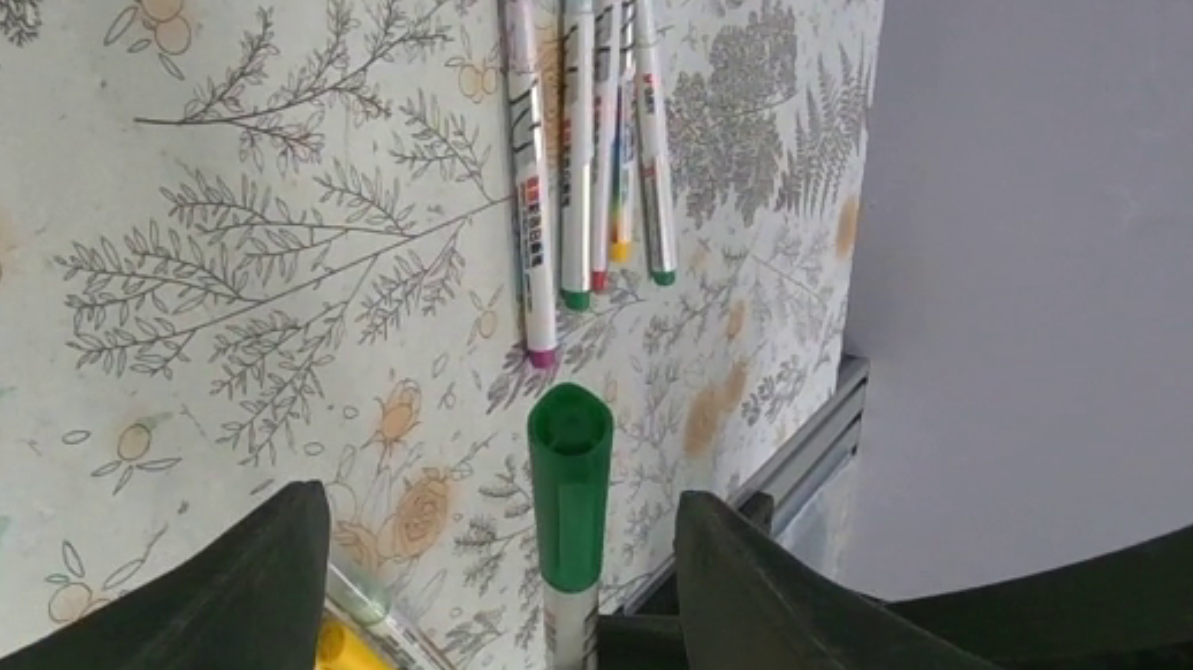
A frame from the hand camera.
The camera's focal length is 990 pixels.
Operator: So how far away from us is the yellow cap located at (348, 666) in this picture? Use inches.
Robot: 11.1 in
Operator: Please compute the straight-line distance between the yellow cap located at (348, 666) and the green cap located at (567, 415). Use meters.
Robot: 0.170 m
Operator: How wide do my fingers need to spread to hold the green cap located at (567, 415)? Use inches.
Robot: 0.4 in
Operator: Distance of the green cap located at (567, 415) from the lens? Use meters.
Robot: 0.143 m
